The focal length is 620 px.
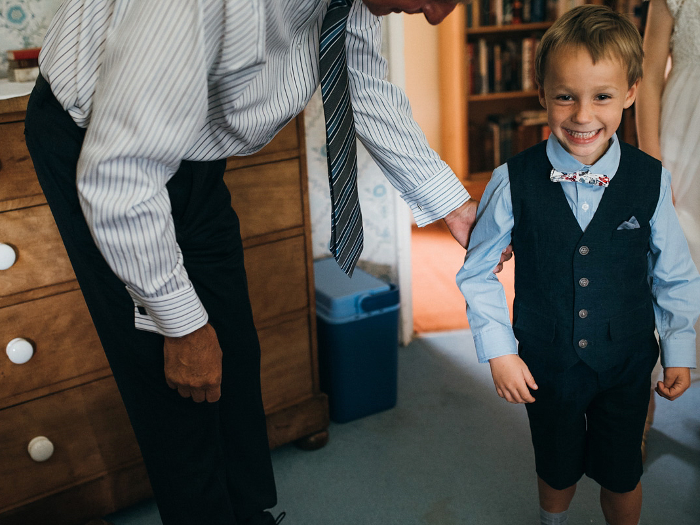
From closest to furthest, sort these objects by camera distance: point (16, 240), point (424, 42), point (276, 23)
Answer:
1. point (276, 23)
2. point (16, 240)
3. point (424, 42)

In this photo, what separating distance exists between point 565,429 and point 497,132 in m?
2.80

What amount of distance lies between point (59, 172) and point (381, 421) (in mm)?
1294

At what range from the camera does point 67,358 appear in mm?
1409

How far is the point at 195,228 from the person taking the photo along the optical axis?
1.02 metres

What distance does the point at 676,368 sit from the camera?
1.08 meters

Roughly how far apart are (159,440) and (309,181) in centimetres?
123

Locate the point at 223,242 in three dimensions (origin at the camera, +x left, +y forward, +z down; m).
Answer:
(0.22, 1.08, -0.03)

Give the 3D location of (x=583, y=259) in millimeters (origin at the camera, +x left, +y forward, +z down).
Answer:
(-388, 1029, -4)

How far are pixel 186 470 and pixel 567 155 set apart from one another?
0.84m

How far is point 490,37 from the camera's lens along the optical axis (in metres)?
3.69

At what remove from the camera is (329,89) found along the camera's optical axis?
1.05 metres

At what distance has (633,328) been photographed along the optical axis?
107 centimetres

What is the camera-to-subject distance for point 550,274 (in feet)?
3.46

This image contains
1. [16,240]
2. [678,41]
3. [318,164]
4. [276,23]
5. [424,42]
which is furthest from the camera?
[424,42]

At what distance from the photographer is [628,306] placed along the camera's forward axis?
1.07 m

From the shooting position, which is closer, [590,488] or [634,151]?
[634,151]

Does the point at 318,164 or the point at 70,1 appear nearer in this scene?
the point at 70,1

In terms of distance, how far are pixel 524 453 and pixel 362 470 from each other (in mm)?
447

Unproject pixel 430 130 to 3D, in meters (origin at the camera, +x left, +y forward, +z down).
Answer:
(-0.50, 3.83, -0.82)

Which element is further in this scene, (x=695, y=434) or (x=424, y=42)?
(x=424, y=42)

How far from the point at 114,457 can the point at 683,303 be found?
4.26ft

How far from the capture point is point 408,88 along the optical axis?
3715 millimetres
